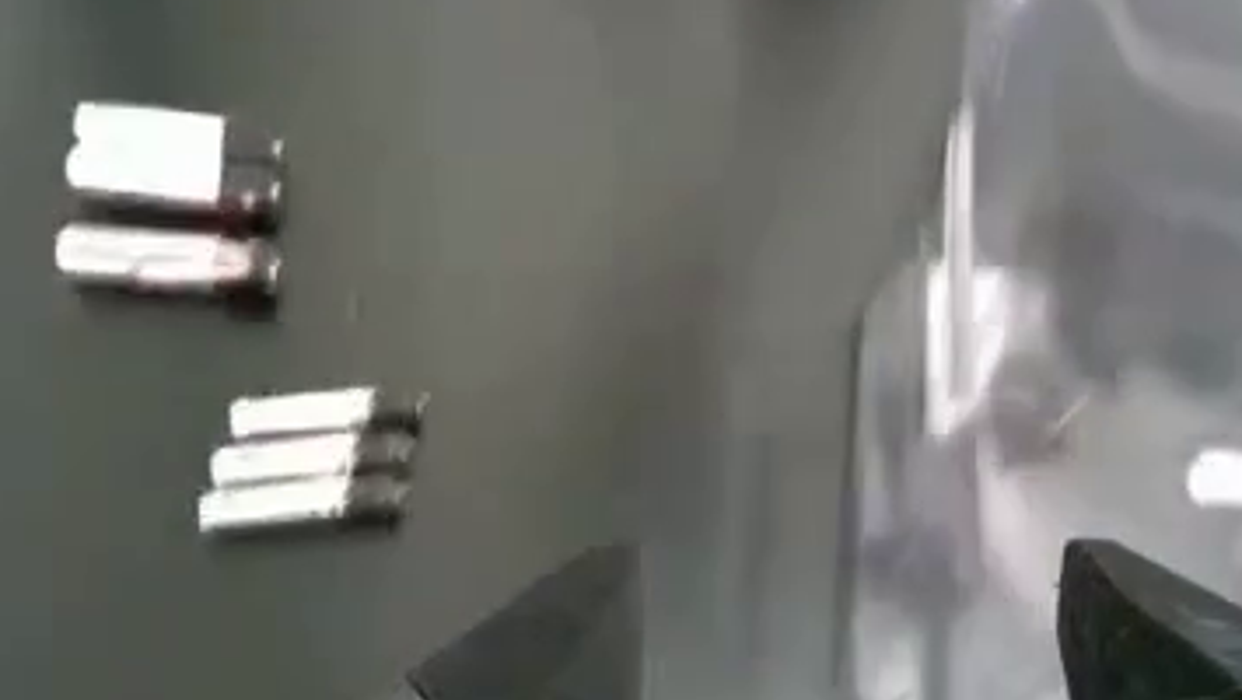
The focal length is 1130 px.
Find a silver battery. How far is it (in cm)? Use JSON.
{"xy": [341, 449], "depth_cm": 27.8}
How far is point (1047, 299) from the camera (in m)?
0.350
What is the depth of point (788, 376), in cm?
31.9
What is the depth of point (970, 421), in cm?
32.3
